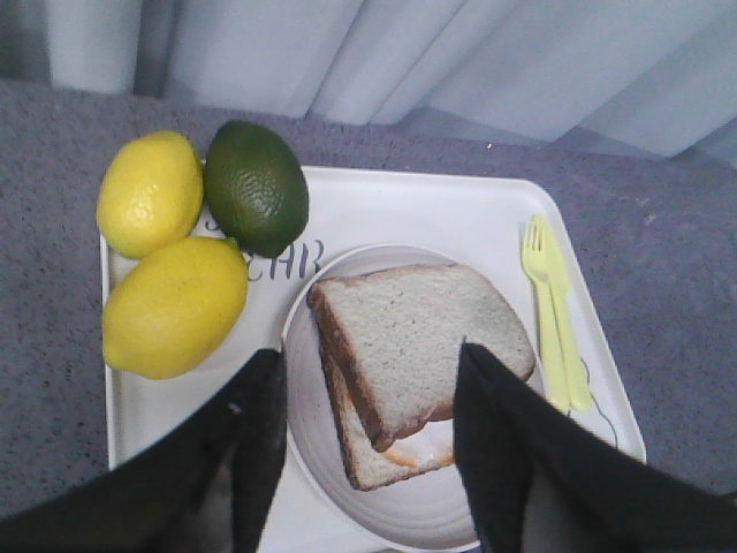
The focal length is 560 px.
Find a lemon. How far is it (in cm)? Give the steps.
Location: (175, 308)
Endpoints: (115, 368), (236, 246)
Span in pixels = sqrt((236 - 115)^2 + (368 - 246)^2) = 172 px
Actual span ≈ 8.8 cm
Distance from the camera = focal length * actual span / span in pixels = 560 * 8.8 / 172 = 28.7 cm
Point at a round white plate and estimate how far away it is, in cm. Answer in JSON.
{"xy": [418, 513], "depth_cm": 35.1}
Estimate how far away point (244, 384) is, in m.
0.097
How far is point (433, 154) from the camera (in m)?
0.490
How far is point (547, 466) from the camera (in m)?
0.074
